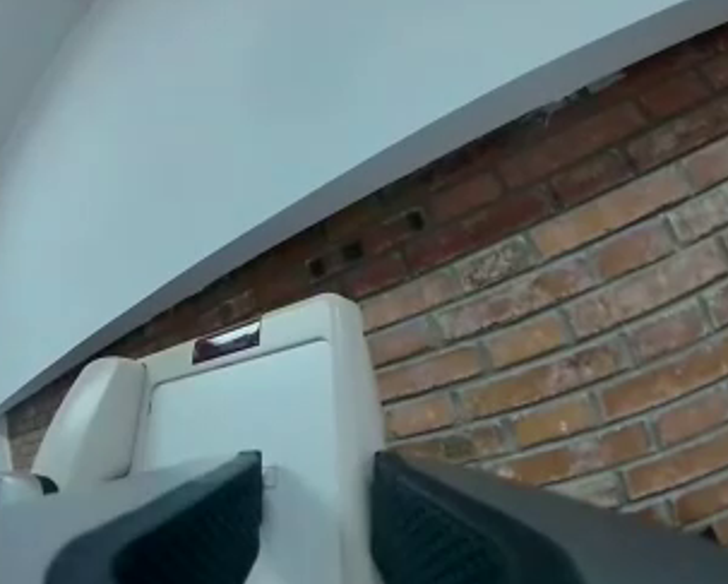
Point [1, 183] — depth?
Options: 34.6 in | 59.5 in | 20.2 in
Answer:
59.5 in
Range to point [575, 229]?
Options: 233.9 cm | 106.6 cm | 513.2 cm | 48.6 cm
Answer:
48.6 cm
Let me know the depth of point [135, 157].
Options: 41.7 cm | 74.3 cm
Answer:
74.3 cm
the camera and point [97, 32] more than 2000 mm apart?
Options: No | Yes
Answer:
No
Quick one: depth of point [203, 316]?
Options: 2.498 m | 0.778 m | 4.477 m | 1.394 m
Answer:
0.778 m
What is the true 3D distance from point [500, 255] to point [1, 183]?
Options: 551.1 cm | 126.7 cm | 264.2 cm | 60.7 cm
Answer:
264.2 cm
